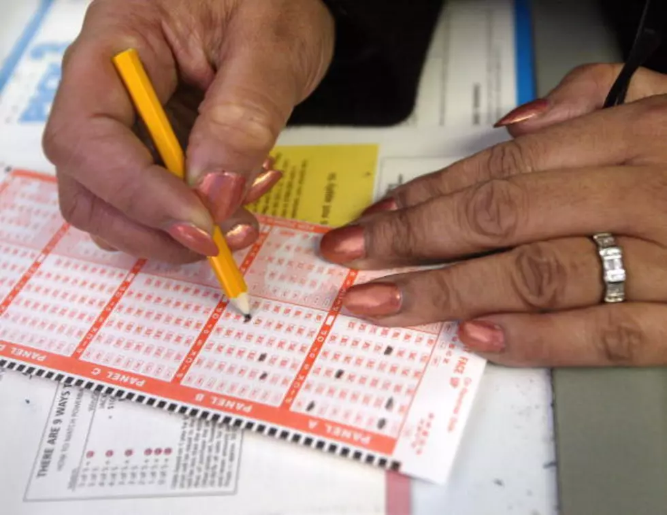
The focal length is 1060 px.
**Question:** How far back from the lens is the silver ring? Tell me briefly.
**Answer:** Looks like 29.4 cm.

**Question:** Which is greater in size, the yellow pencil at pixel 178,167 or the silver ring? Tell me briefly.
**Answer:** The yellow pencil.

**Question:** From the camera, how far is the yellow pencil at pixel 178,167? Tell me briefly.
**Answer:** Approximately 29.1 cm.

